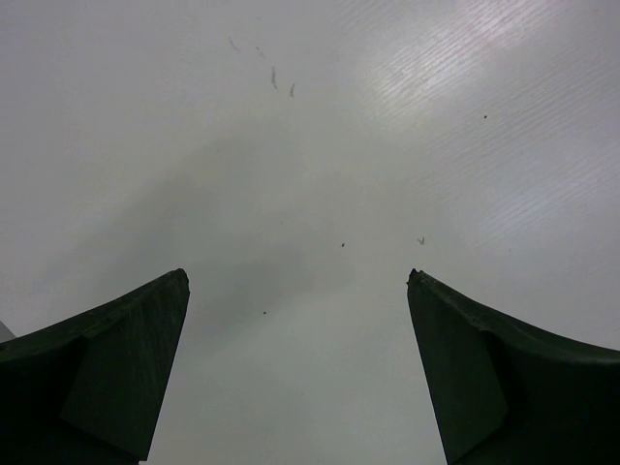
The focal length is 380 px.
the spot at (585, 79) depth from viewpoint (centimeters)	29.0
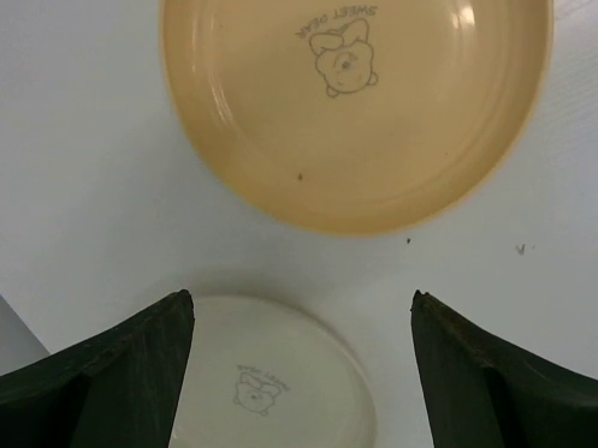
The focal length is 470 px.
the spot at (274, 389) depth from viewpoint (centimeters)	36.4
